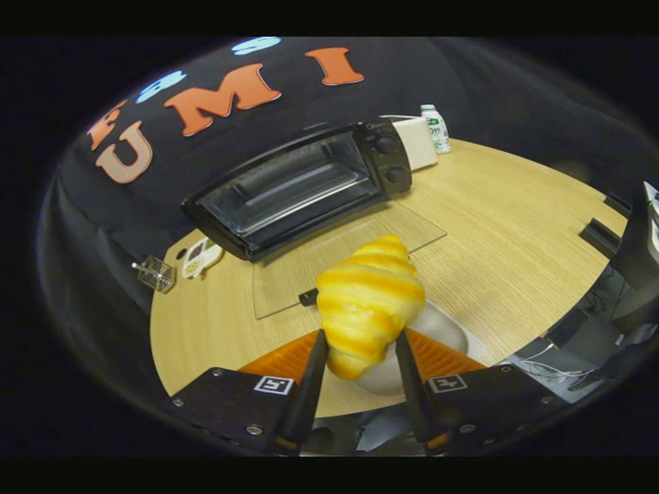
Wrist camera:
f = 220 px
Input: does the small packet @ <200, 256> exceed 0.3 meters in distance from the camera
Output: Yes
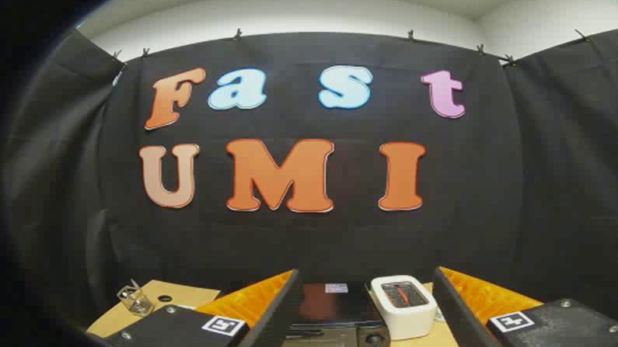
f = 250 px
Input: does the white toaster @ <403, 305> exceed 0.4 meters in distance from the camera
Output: Yes
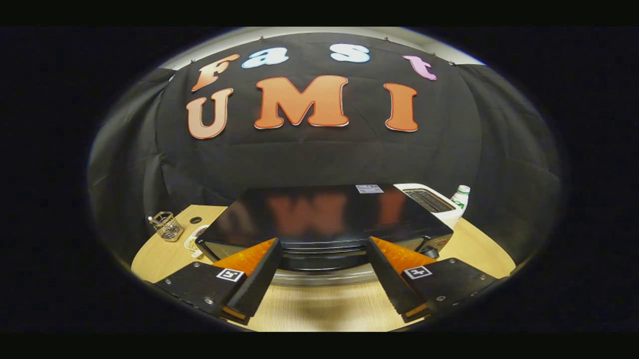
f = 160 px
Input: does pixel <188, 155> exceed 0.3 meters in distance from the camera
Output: Yes
